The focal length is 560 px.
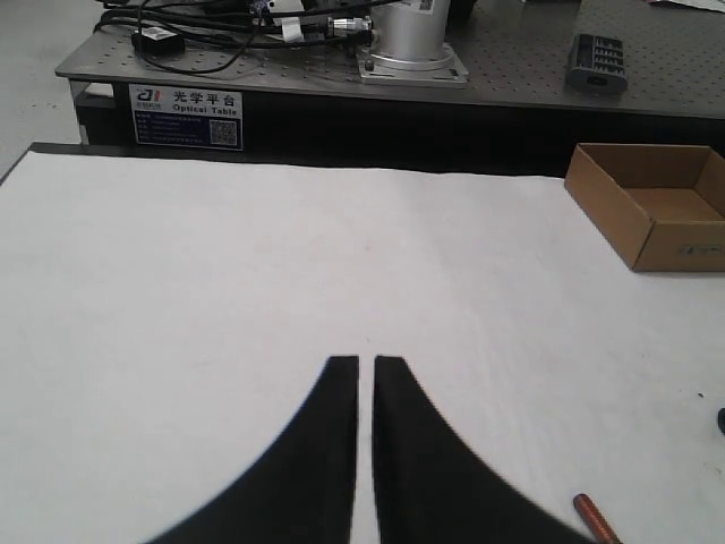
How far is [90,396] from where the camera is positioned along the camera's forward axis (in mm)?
327

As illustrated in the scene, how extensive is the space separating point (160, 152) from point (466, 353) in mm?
383

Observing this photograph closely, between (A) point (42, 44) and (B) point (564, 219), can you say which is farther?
(A) point (42, 44)

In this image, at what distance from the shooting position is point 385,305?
1.362 feet

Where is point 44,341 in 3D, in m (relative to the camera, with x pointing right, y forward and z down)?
(-0.201, 0.356, 0.059)

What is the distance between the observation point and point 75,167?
0.524 m

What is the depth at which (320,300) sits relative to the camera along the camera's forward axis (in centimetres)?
41.2

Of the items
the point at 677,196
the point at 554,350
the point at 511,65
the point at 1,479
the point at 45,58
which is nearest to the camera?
the point at 1,479

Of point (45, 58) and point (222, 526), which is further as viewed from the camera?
point (45, 58)

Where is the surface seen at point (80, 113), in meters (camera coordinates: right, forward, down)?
(-0.296, 0.593, -0.141)

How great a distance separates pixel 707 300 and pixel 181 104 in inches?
20.74

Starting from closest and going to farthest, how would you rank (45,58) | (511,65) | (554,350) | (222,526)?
(222,526) → (554,350) → (511,65) → (45,58)

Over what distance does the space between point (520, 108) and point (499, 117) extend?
25 millimetres

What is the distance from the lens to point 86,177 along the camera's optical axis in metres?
0.512

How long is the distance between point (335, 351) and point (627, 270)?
27.1 centimetres

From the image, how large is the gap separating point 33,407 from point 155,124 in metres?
0.365

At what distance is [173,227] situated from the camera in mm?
466

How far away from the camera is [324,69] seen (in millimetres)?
643

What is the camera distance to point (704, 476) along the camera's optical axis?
0.323 m

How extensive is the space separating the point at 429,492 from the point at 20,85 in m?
2.550

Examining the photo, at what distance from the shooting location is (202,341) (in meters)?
0.369

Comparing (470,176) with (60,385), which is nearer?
(60,385)

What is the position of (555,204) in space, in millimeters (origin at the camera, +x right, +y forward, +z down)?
(192, 560, -43)
